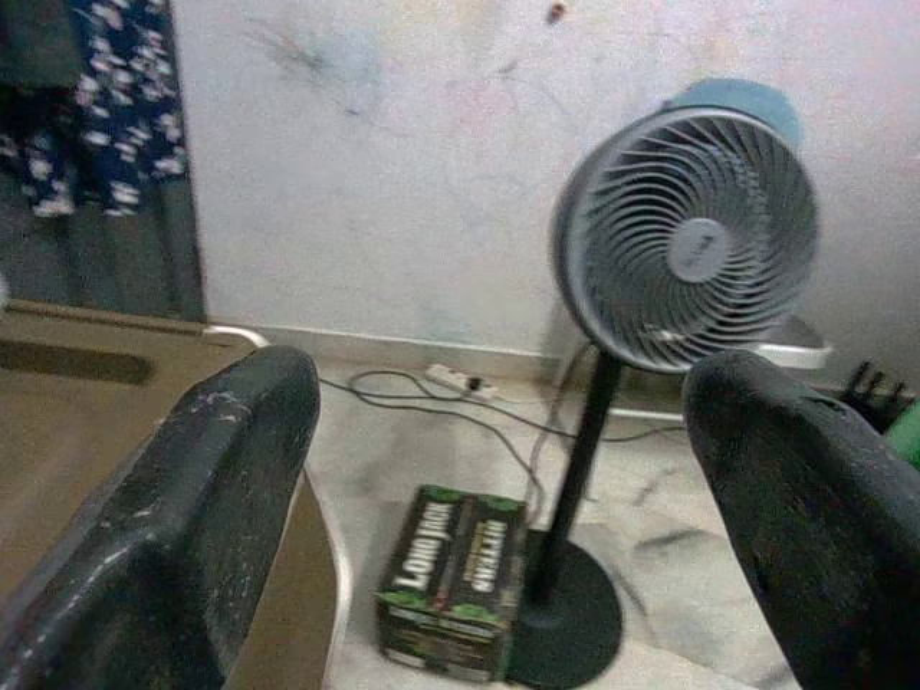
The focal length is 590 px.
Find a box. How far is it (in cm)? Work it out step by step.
Position in the image: (449, 592)
Edges: (386, 570), (519, 594)
Size in the image = sqrt((519 - 386)**2 + (594 - 570)**2) = 135 px
Actual size ~ 19.0 cm
Distance = focal length * actual size / size in the image = 590 * 19.0 / 135 = 83.0 cm
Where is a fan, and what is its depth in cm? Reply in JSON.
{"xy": [684, 236], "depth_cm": 54.5}
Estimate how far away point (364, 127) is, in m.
1.204
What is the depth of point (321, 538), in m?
0.335
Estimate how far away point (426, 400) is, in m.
1.355
